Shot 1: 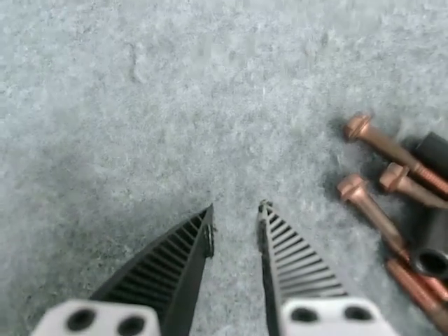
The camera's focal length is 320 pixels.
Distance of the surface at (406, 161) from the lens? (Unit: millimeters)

175

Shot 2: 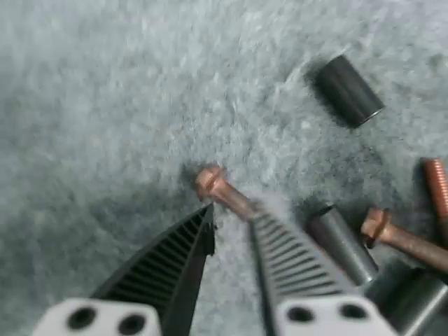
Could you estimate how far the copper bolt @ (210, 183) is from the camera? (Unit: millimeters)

144

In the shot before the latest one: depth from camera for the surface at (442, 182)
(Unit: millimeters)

170

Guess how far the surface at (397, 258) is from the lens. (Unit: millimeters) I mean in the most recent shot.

149

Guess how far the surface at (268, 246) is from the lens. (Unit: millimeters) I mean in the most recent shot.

101

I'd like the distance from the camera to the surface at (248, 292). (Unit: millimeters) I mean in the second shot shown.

147

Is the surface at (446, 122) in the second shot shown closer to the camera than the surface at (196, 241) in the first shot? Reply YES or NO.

NO

